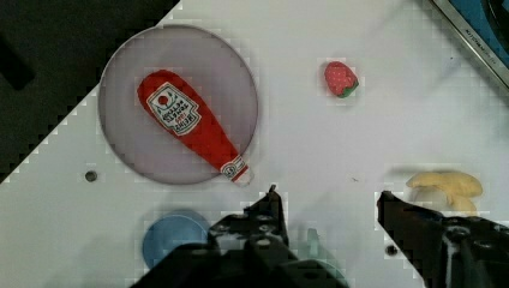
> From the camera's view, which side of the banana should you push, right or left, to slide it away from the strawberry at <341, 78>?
left
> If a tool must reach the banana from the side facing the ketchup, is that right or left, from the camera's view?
left
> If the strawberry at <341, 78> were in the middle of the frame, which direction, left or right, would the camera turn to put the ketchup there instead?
left
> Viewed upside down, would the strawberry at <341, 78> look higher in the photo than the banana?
no
